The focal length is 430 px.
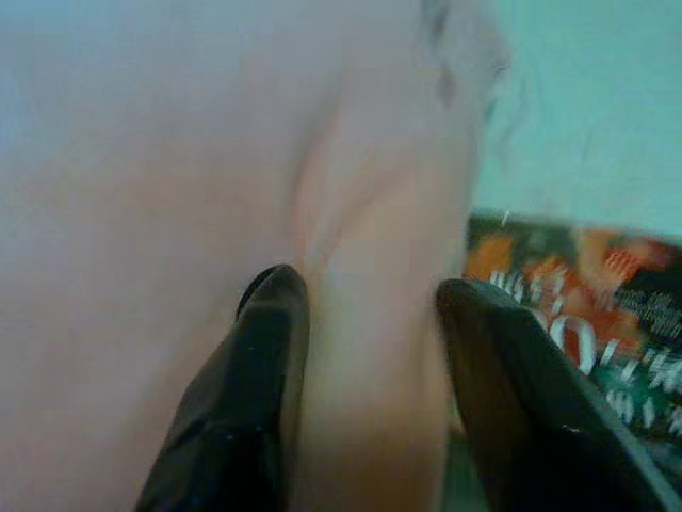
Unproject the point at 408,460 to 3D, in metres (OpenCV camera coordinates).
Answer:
(0.015, 0.043, 0.089)

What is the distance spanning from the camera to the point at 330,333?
9.7 centimetres

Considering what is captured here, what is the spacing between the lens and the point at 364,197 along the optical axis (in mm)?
117

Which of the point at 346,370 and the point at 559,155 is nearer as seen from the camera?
the point at 346,370

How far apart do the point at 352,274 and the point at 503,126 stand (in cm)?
23.1

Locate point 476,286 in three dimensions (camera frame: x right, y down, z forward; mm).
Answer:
(29, 7, 89)

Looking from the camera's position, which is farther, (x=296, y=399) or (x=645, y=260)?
(x=645, y=260)

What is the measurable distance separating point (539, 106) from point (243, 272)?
0.28 m

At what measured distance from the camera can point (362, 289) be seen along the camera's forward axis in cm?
10.4

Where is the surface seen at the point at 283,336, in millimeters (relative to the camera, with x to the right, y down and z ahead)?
(-9, 14, 70)

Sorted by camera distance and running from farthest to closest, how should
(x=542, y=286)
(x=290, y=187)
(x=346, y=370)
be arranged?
(x=542, y=286), (x=290, y=187), (x=346, y=370)

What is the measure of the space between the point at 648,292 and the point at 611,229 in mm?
38

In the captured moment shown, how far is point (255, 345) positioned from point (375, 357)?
36 mm

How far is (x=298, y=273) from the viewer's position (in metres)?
0.10

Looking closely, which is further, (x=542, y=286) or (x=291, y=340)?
(x=542, y=286)

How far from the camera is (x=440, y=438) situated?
92 millimetres

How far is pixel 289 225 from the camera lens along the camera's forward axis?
0.11m

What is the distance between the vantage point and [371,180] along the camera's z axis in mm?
119

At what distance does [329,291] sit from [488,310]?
39 millimetres

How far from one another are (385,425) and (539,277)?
0.14m

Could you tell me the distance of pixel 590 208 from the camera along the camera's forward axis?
241 millimetres

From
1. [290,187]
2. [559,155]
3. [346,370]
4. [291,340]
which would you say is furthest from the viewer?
[559,155]

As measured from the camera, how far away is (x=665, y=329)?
18.3cm
